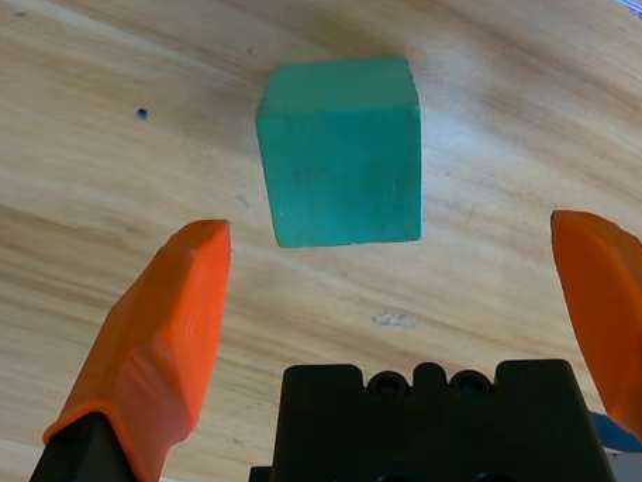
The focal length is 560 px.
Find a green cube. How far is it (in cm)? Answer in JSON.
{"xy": [338, 152], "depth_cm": 14.0}
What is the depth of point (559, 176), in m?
0.19
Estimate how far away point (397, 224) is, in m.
0.15
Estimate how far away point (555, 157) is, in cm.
18.5
